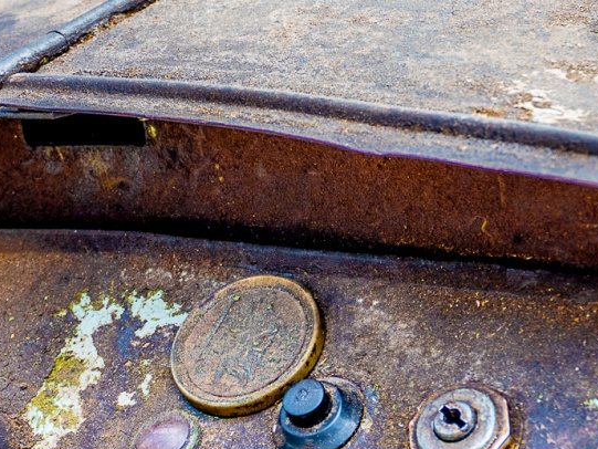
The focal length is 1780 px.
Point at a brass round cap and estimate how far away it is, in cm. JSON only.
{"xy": [247, 346], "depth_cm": 47.9}
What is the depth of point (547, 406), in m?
0.434
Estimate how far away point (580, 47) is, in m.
0.461
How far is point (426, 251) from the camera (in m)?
0.472
